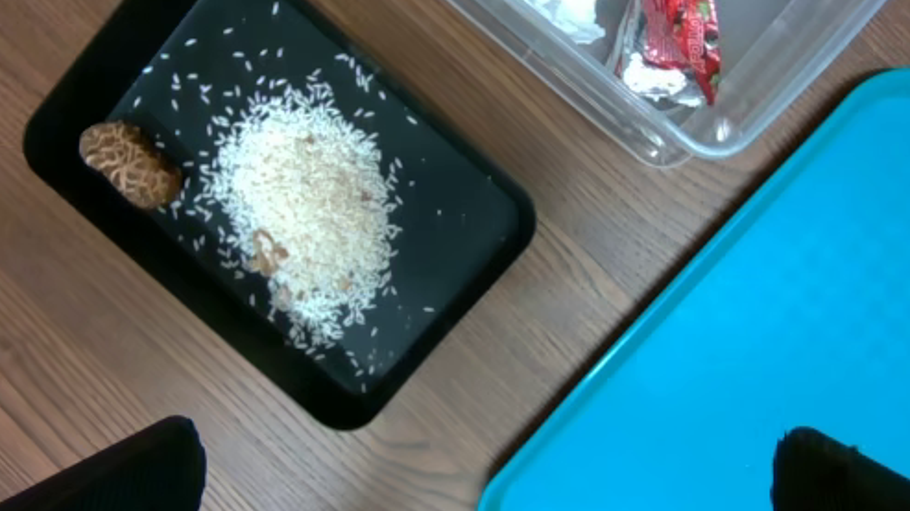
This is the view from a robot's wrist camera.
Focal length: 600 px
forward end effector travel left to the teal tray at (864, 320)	25cm
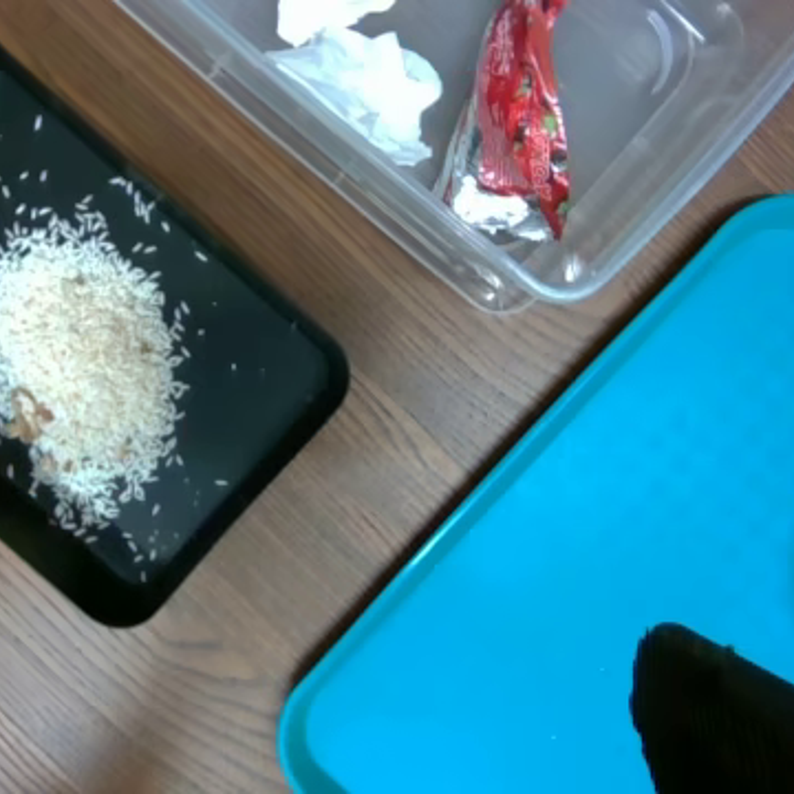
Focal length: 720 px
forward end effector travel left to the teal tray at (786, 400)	26cm
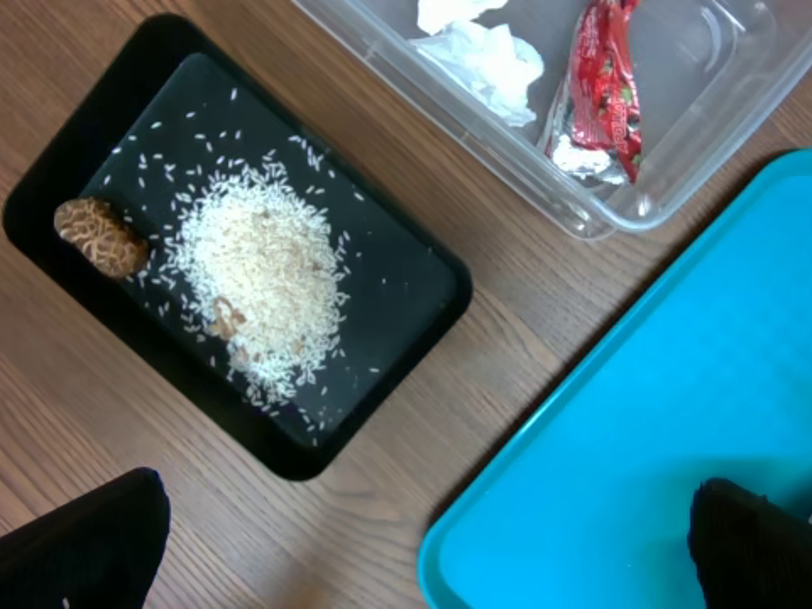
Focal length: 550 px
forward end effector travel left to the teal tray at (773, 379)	25cm
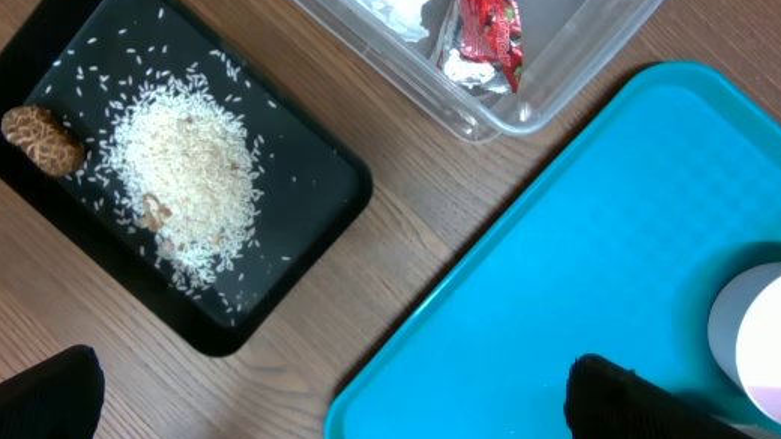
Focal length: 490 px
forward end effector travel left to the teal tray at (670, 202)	26cm
